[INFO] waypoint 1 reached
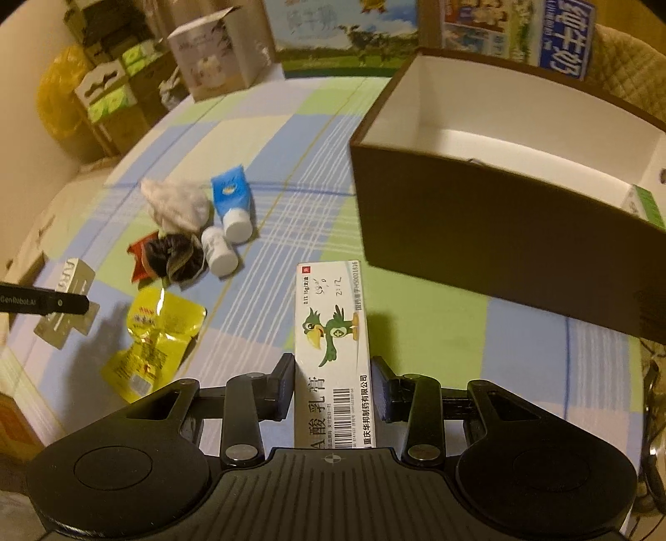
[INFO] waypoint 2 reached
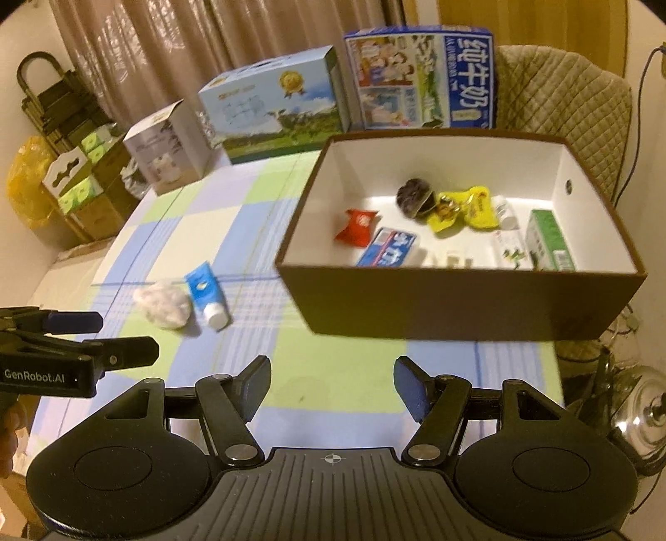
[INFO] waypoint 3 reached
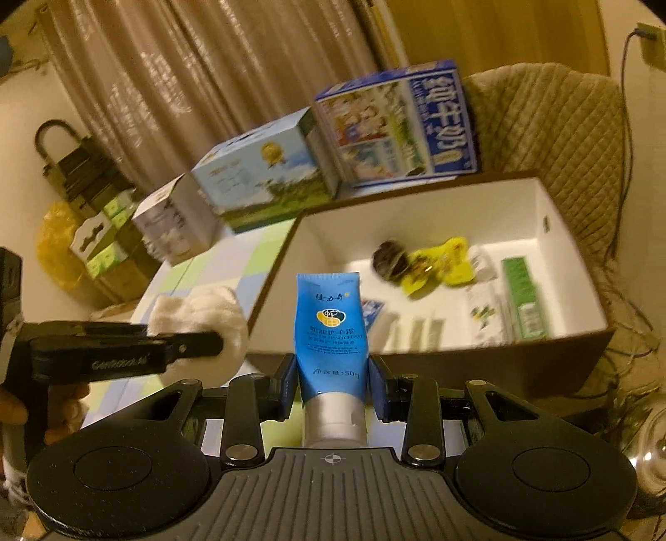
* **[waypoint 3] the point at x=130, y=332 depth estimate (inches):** 8.8
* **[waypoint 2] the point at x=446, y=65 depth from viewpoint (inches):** 17.2
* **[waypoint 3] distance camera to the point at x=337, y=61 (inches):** 44.9
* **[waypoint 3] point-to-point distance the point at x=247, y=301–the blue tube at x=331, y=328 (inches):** 16.8
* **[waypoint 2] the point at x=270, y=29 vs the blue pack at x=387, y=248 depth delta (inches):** 27.0
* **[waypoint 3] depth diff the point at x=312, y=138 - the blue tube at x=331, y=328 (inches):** 16.7
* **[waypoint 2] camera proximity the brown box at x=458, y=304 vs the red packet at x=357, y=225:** brown box
